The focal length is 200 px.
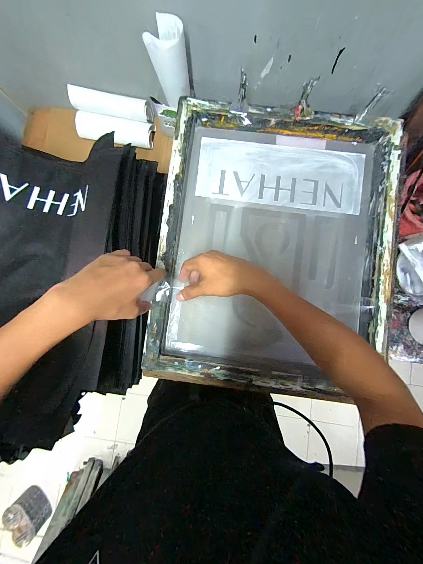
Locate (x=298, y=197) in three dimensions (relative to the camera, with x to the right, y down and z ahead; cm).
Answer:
(18.8, -18.3, 43.9)

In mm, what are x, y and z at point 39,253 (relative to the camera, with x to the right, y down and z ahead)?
(-397, -67, 467)

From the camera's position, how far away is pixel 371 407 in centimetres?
24.7

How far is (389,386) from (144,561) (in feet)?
1.191

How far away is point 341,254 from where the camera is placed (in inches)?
16.90

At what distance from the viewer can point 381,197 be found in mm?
404

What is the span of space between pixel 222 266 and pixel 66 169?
0.485 meters

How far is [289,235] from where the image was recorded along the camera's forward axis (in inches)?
17.04

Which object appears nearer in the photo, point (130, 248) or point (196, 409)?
point (196, 409)

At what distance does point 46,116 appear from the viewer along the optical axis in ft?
2.115

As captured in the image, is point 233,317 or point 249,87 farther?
point 249,87

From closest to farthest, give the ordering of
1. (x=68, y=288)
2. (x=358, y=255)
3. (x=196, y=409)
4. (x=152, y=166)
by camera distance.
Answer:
1. (x=68, y=288)
2. (x=196, y=409)
3. (x=358, y=255)
4. (x=152, y=166)

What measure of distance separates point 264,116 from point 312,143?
0.121 m

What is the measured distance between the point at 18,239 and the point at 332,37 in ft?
2.543

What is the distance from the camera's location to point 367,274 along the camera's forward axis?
0.411 m

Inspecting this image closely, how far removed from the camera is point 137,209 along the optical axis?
449mm

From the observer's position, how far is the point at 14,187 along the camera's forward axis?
1.531 feet

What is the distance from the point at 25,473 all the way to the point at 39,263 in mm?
1801

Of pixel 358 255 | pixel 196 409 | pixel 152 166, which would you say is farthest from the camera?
pixel 152 166

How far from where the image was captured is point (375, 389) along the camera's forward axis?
0.250 meters

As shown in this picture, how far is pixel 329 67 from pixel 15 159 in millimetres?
730

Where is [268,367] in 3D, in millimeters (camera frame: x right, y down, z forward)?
(109, 163, 386)

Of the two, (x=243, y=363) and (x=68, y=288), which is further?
(x=243, y=363)
